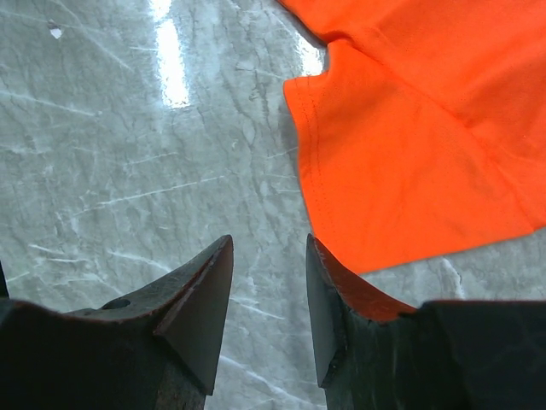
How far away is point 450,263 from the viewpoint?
0.767ft

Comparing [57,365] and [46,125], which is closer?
[57,365]

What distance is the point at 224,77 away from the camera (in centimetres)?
22.0

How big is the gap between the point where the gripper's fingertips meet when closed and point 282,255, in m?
0.086

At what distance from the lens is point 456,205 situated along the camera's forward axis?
227 millimetres

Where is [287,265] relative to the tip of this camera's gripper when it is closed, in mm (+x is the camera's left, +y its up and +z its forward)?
(-11, -25, 85)

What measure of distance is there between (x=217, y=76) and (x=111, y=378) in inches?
7.95

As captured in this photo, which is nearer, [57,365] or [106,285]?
[57,365]

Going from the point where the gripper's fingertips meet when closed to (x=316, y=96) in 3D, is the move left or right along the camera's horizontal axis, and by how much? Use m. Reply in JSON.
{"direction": "right", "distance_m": 0.027}

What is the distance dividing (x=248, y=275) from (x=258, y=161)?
0.079m

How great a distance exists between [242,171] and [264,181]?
16 mm

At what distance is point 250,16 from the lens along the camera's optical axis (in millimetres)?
216

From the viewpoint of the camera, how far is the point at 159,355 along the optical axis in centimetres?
6.4

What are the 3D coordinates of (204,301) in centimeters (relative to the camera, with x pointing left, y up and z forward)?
(2.2, -2.9, 9.8)

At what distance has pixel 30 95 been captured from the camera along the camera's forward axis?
223 mm

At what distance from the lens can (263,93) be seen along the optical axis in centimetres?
22.1

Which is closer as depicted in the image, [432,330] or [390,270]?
[432,330]

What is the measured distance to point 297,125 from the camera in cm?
20.6

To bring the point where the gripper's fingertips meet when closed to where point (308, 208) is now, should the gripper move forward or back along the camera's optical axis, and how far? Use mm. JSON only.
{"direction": "forward", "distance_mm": 78}

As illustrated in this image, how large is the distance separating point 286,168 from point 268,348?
130 millimetres

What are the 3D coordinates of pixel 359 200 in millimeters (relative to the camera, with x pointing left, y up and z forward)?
(-54, 2, 226)

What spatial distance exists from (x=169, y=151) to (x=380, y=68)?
147 mm

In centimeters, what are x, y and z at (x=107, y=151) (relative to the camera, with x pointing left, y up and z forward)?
(11.6, 3.5, 22.6)

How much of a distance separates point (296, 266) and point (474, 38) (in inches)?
7.42

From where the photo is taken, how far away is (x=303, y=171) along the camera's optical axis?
222mm
